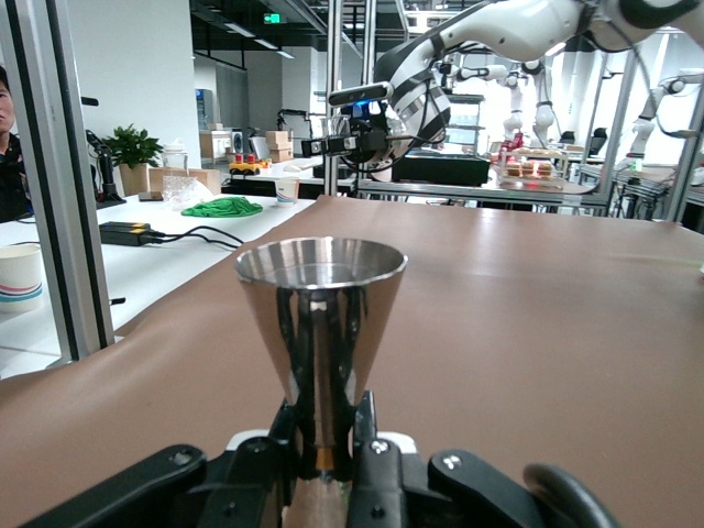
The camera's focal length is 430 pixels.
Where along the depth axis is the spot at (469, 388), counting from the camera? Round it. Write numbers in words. eighteen inches
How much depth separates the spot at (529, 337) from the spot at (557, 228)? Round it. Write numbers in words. twenty-six inches
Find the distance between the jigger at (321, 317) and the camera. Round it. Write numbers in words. four inches
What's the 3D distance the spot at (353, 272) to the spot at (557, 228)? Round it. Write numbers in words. fifty inches
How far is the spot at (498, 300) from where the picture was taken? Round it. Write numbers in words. twenty-seven inches
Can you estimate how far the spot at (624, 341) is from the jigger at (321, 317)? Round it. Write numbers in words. twenty-four inches
